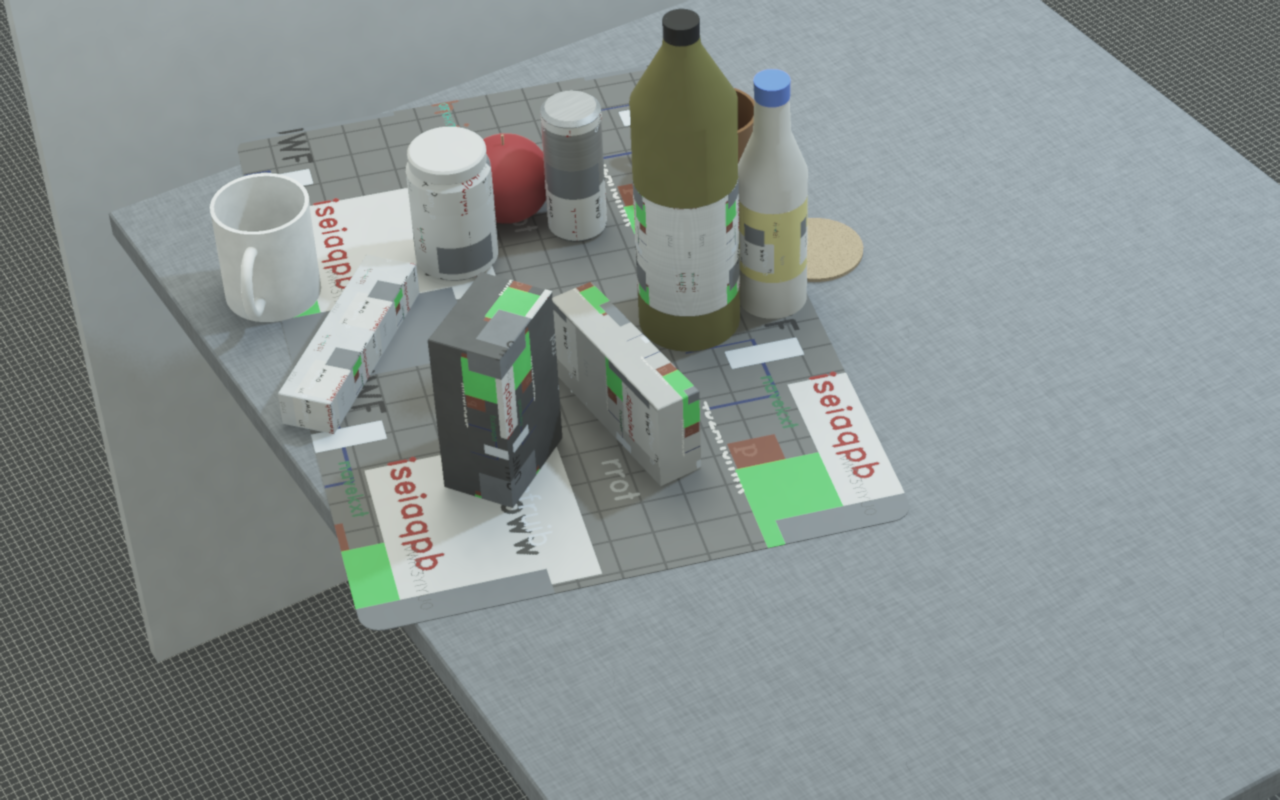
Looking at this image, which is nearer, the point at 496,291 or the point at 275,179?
the point at 496,291

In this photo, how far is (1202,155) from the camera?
252.0cm

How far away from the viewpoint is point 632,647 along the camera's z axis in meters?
2.087

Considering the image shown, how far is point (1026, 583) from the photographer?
212.3 cm

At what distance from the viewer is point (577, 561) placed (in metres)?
2.156

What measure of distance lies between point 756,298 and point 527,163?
24.7cm

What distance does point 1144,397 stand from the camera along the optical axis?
89.65 inches

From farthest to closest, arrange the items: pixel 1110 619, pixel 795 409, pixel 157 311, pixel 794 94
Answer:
pixel 157 311 → pixel 794 94 → pixel 795 409 → pixel 1110 619

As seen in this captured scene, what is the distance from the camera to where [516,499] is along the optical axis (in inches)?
86.74

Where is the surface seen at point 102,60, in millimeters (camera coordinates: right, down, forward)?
(-510, -322, 2591)

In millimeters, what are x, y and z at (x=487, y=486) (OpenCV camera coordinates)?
(-123, 70, 2198)

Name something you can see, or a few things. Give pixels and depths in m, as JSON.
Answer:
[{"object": "bottle", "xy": [685, 193], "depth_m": 2.224}, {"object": "mug", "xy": [266, 247], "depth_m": 2.331}]

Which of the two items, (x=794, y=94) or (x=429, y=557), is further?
(x=794, y=94)

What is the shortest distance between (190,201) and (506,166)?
0.312m

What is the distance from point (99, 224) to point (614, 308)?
68.8 cm

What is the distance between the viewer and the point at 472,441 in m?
2.171

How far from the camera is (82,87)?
8.518 feet

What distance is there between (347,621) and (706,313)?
3.179 feet
